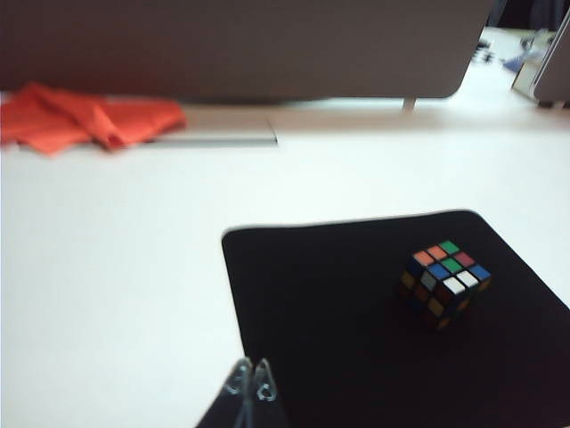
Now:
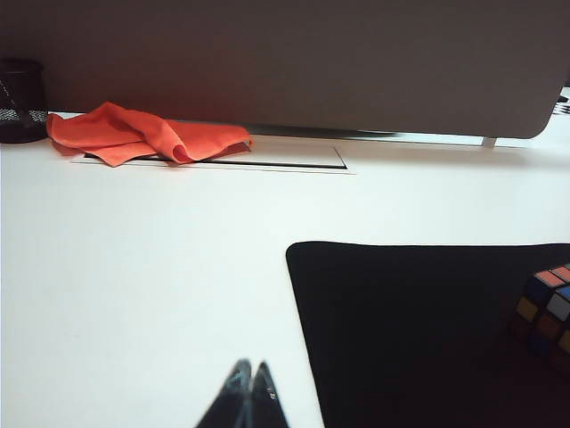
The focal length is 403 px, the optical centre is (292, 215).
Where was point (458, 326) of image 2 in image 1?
[358, 295]
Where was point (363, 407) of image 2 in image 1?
[279, 370]
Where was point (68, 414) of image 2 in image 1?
[46, 402]
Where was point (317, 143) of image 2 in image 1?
[250, 113]
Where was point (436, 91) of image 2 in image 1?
[360, 60]
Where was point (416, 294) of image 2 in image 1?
[328, 269]
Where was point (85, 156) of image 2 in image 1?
[18, 144]
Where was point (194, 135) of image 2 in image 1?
[127, 116]
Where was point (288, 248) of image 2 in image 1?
[224, 236]
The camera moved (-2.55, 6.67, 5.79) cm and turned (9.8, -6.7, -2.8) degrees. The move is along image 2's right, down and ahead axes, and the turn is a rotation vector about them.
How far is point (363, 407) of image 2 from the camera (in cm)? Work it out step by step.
In image 1: (279, 370)
Lens distortion: small
Without the rotation = (279, 370) rotated by (-9.8, 6.7, 2.8) degrees = (317, 456)
Shift in y = 456 - 407 = 49 px
Pixels from centre = 456 - 215 = 241 px
Depth = (focal length * move down - pixels from centre * move ahead) / shift = (403 * 6.67 - 241 * 5.79) / 49 = (2688.01 - 1395.39) / 49 = 1292.62 / 49 = 26.4 cm
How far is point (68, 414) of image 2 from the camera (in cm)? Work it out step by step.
In image 1: (46, 402)
Lens distortion: small
Without the rotation = (46, 402) rotated by (-9.8, 6.7, 2.8) degrees = (77, 466)
Shift in y = 466 - 414 = 52 px
Pixels from centre = 466 - 215 = 251 px
Depth = (focal length * move down - pixels from centre * move ahead) / shift = (403 * 6.67 - 251 * 5.79) / 52 = (2688.01 - 1453.29) / 52 = 1234.72 / 52 = 23.7 cm
